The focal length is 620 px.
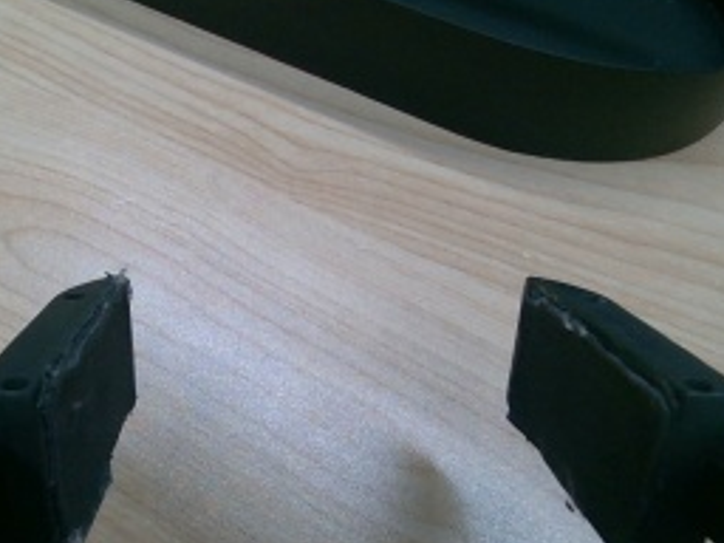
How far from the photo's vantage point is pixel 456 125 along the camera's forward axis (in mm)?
177

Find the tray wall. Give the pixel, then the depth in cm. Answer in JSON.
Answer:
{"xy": [550, 108], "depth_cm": 16.8}

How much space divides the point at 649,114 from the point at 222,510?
144 mm

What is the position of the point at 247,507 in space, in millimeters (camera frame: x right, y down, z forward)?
(-20, 42, 106)

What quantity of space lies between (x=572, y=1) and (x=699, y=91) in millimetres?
81

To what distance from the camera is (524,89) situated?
6.47 inches

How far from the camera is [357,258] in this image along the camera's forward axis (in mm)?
146

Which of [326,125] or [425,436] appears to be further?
[326,125]

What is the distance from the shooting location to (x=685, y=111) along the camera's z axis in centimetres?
17.6

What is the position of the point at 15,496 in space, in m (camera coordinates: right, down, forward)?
(-0.037, 0.024, 0.061)

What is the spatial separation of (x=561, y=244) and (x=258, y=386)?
8.6 centimetres

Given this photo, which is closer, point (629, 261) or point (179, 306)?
point (179, 306)

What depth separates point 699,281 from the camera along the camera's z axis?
0.16 m

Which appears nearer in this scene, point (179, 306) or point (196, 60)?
point (179, 306)

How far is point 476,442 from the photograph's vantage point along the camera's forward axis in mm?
124

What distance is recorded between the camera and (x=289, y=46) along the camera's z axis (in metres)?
0.18

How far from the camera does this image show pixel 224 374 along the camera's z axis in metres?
0.12

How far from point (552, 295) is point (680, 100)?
0.345 ft
